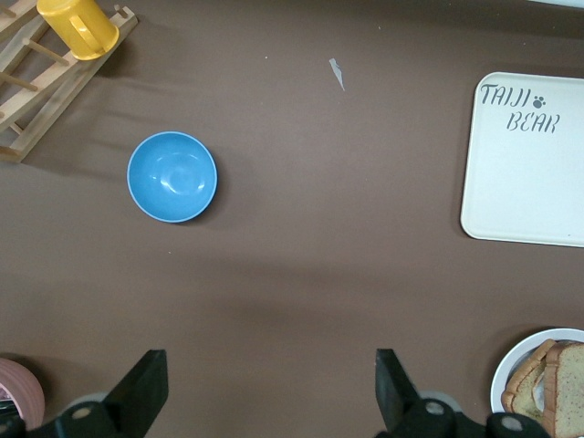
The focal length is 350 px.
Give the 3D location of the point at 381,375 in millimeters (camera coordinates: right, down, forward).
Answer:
(34, 60, 138)

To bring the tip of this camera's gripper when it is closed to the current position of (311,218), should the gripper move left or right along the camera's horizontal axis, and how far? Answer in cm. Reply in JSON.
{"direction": "right", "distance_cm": 3.7}

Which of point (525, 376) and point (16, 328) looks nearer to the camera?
point (525, 376)

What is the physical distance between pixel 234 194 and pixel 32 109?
1.137 ft

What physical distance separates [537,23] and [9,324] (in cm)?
99.1

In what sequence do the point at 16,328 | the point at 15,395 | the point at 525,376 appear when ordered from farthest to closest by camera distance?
the point at 16,328
the point at 525,376
the point at 15,395

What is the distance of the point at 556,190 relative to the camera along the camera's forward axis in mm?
569

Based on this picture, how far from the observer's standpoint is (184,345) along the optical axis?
591 millimetres

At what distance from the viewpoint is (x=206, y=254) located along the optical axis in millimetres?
581

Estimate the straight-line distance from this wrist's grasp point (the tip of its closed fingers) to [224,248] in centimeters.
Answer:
42.9

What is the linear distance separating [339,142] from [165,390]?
480 mm

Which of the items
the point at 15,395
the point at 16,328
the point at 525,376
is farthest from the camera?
the point at 16,328

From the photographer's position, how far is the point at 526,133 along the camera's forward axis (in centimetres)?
56.4

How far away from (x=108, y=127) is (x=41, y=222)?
0.634ft

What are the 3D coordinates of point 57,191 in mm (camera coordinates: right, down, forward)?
(-389, -52, 575)

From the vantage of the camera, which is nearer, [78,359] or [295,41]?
[295,41]

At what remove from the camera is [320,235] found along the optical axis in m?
0.578

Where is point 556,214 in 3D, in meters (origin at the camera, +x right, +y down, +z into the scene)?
(0.427, -0.014, 0.572)

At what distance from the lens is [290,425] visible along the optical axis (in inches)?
23.60

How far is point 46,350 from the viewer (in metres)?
0.595

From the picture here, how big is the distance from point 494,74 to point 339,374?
21.59 inches

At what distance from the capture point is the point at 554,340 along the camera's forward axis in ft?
1.821

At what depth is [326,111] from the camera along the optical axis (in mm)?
564

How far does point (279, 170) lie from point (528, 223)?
0.416m

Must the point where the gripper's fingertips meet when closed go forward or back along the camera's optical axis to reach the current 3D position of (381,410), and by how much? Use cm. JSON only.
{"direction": "back", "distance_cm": 2.6}

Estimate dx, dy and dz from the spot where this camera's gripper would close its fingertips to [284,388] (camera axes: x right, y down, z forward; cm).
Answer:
(-0.8, 21.7, 43.1)
